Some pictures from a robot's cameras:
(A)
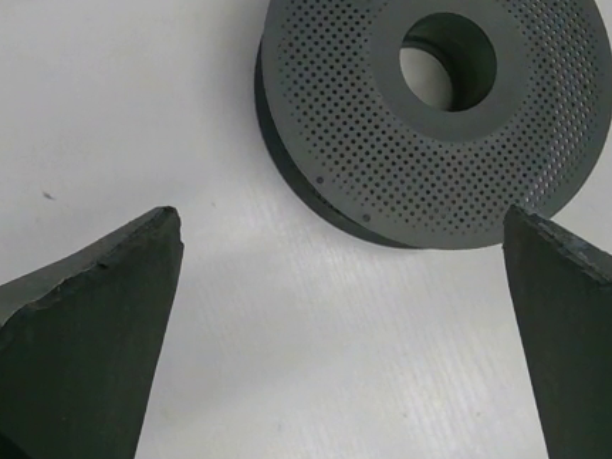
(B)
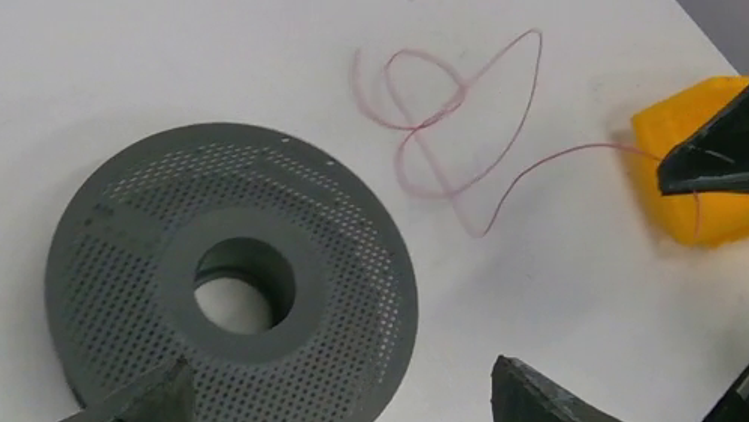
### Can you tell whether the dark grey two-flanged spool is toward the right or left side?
left

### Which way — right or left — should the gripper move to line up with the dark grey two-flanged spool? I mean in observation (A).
right

